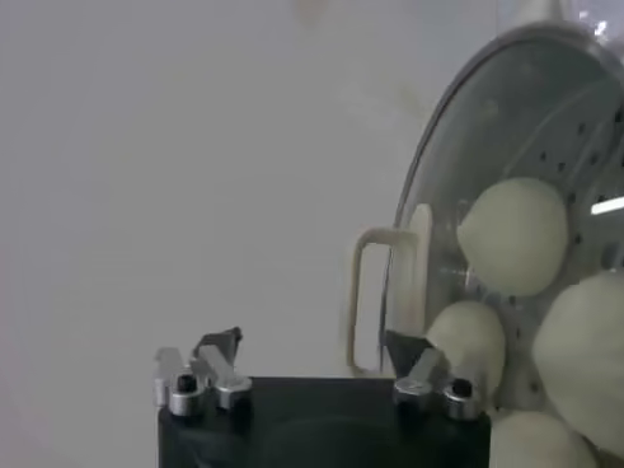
<question>Could you estimate how far pixel (179,309) is from the camera (cm)? Tell me briefly.</question>
<answer>The camera sees pixel (179,309) at a depth of 55.5 centimeters.</answer>
<question>Depth to pixel (365,48), please. Give it in cm. Tell me briefly.</question>
<answer>The range from the camera to pixel (365,48) is 66.4 centimeters.</answer>
<question>From where this photo was taken, how far away is pixel (60,317) (cm)? Tell me briefly.</question>
<answer>Pixel (60,317) appears at a camera distance of 54.4 centimeters.</answer>
<question>How far is it from pixel (60,317) over to pixel (320,371) (cm)? Use a full sentence.</question>
<answer>The segment joining pixel (60,317) and pixel (320,371) has a length of 35.6 centimeters.</answer>
<question>What's the spatial distance between pixel (333,202) and pixel (275,328) (cm)? Tell me briefly.</question>
<answer>Straight-line distance, pixel (333,202) to pixel (275,328): 19.4 centimeters.</answer>
<question>Is pixel (333,202) more than 50 centimeters from where the picture was taken?</question>
<answer>Yes.</answer>
<question>distance between pixel (365,48) and pixel (277,204) (cm)? Use a full sentence.</question>
<answer>The actual distance between pixel (365,48) and pixel (277,204) is close to 29.1 centimeters.</answer>
<question>how far away is pixel (275,328) from the camera in this shot
Give it in cm. Tell me briefly.</question>
<answer>The depth at pixel (275,328) is 55.6 centimeters.</answer>
